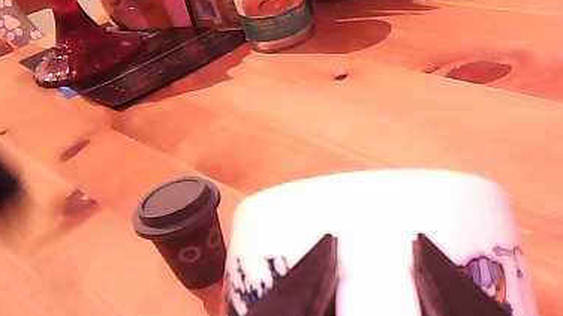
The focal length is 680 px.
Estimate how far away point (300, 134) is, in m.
0.395
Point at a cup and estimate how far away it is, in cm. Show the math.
Location: (175, 216)
Endpoints: (173, 179), (185, 285)
Size in the image = sqrt((185 - 173)^2 + (285 - 179)^2) = 107 px
Physical size ≈ 4.6 cm
Distance = focal length * physical size / size in the image = 680 * 4.6 / 107 = 29.2 cm
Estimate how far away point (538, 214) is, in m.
0.286
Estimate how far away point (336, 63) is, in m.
0.468
